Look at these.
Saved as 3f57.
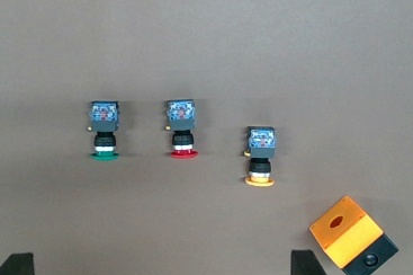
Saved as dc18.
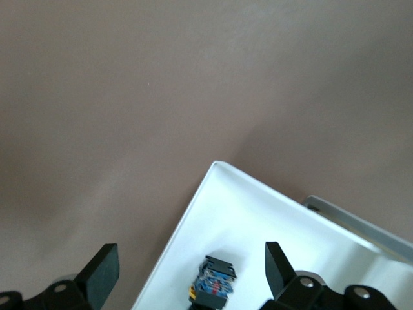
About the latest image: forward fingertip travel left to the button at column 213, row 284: 8.0 cm.
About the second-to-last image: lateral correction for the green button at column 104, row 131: 10.1 cm to the left.
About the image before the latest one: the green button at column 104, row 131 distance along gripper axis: 41.1 cm.
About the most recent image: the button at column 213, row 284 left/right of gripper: Right.
